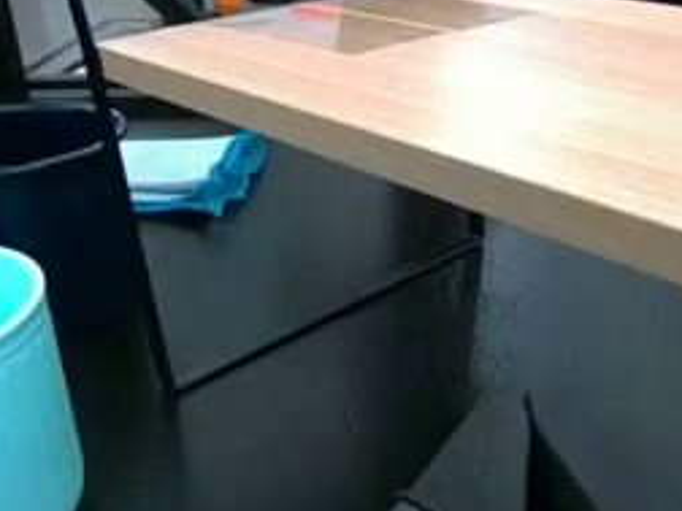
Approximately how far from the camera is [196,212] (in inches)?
21.65

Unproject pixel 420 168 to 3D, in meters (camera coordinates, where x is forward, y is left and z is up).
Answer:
(0.221, -0.021, 0.022)

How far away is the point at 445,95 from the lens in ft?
0.83

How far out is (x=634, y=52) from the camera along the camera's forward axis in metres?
0.29

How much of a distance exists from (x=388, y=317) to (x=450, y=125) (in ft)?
0.68

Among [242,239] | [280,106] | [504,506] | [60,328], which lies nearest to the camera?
[504,506]

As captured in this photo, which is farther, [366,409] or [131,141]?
[131,141]

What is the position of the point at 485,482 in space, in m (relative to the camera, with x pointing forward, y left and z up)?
(0.076, -0.013, -0.020)

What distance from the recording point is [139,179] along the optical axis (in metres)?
0.57

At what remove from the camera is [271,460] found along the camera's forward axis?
335mm

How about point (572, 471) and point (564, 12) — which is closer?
point (572, 471)

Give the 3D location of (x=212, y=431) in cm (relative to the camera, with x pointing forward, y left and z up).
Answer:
(35.6, 5.0, -7.0)

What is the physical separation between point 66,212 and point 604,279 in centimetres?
26.2

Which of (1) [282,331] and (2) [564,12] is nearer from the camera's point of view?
(2) [564,12]

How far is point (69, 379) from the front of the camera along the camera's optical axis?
15.67 inches

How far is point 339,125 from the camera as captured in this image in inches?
9.52

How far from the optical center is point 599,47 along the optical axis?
0.973 ft

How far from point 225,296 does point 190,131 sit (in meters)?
0.28

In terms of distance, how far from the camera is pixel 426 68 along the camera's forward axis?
0.28 metres

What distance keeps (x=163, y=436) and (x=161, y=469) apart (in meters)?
0.02

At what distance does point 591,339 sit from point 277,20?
0.647ft

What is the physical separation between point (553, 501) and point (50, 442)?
0.24 meters

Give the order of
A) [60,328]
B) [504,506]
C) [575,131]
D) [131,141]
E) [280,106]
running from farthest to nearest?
[131,141]
[60,328]
[280,106]
[575,131]
[504,506]
